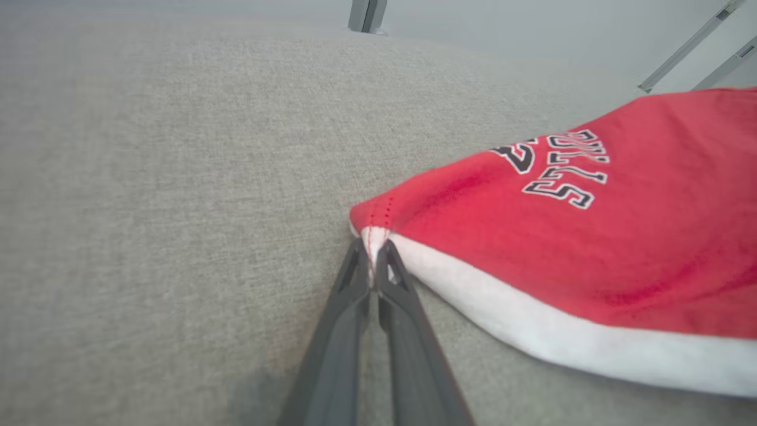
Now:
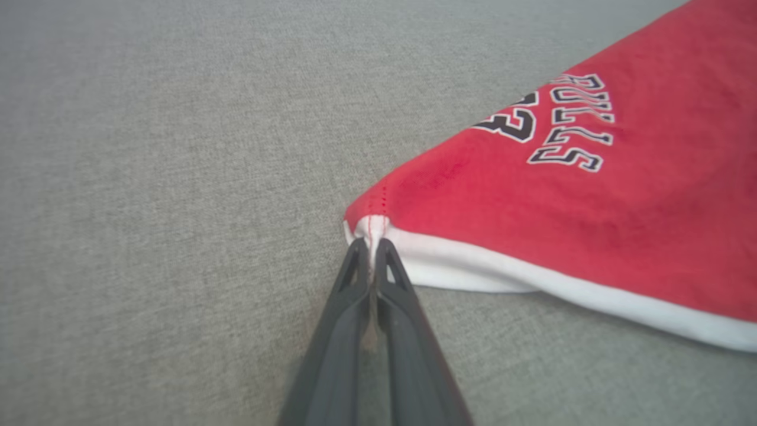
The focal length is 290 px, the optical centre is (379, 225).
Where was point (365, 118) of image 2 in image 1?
[258, 219]
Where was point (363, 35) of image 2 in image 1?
[288, 98]
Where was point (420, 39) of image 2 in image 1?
[358, 106]
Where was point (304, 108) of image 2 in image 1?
[176, 204]
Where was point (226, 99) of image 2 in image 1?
[66, 186]
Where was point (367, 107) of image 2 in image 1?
[265, 204]
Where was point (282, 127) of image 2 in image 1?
[133, 235]
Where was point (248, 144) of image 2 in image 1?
[73, 262]
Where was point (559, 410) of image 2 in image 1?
out of view
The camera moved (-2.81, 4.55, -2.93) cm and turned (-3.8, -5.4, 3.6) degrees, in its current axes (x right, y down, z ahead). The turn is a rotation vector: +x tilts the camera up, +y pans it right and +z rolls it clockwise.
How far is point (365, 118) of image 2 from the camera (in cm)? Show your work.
Same point in image 1: (258, 219)
Lens distortion: small
Corrected for the turn = (258, 219) rotated by (3.8, 5.4, -3.6) degrees = (288, 207)
Parallax in y = 207 − 118 = 89 px
Pixels from centre = 207 − 225 = -18 px
Depth = (focal length × move down − pixels from centre × move ahead) / parallax = (290 × 4.55 − (-18) × (-2.93)) / 89 = (1319.5 − 52.74) / 89 = 1266.76 / 89 = 14.2 cm
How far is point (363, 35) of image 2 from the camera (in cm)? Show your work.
Same point in image 1: (288, 98)
Lens distortion: small
Corrected for the turn = (288, 98) rotated by (3.8, 5.4, -3.6) degrees = (307, 83)
Parallax in x = 307 − 363 = -56 px
Pixels from centre = 307 − 379 = -72 px
Depth = (focal length × move right − pixels from centre × move ahead) / parallax = (290 × (-2.81) − (-72) × (-2.93)) / (-56) = (-814.9 − 210.96) / (-56) = -1025.86 / (-56) = 18.3 cm
